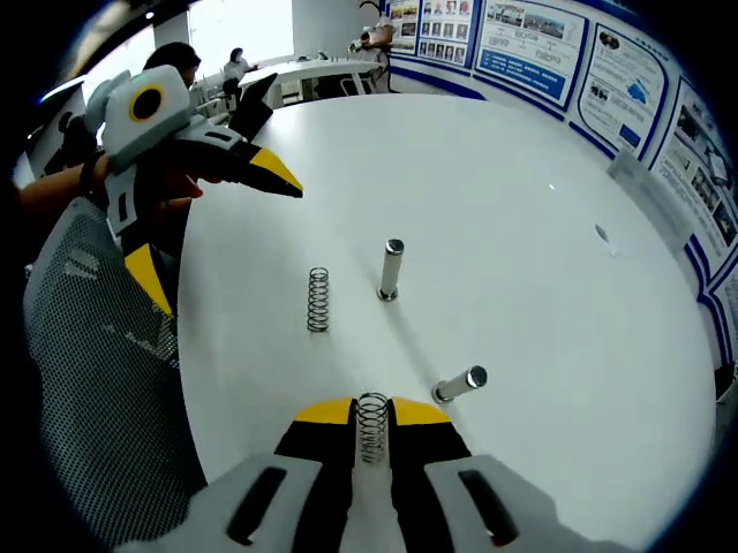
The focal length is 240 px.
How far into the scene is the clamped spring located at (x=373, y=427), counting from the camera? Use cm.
13.7
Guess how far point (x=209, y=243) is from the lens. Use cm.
22.2
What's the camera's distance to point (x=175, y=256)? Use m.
0.218
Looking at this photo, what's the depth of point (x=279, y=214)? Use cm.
24.5
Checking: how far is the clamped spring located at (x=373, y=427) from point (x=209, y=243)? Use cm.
24.2
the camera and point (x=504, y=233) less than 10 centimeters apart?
nope
